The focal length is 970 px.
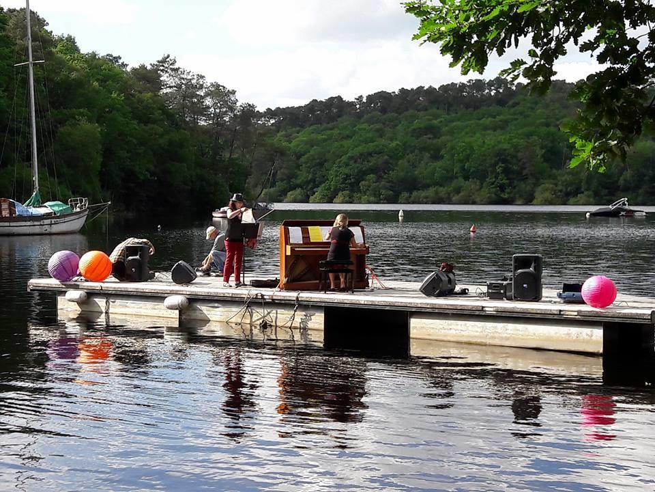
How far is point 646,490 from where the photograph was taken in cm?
906

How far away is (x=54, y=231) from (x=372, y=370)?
2037 inches

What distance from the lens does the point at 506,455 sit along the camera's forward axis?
33.6 ft

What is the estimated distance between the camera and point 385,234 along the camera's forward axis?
66.3 meters

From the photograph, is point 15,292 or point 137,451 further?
point 15,292

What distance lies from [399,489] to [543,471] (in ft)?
5.10

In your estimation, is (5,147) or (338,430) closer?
(338,430)

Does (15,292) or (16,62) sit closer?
(15,292)

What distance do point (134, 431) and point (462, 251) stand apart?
3739 cm

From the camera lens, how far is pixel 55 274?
21.4 m

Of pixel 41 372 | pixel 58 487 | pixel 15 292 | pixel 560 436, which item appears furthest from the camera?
pixel 15 292

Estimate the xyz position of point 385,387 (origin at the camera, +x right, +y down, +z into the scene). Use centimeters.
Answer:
(83, 202, 1389)

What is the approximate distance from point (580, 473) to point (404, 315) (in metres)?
9.00

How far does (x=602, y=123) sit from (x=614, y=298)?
417 inches

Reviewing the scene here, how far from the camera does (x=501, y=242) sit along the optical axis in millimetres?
56438

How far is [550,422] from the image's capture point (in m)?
11.7

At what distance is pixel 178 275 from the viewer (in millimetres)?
20672

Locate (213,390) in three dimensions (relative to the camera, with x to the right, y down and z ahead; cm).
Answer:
(-160, 202, 1358)

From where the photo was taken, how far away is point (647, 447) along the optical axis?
10.6 meters

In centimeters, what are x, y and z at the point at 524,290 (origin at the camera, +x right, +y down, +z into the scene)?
(345, 77, 1695)

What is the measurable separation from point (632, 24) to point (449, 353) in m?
10.8

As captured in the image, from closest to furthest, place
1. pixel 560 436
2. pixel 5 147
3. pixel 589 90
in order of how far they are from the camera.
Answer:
pixel 589 90
pixel 560 436
pixel 5 147

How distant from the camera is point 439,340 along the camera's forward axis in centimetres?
1730
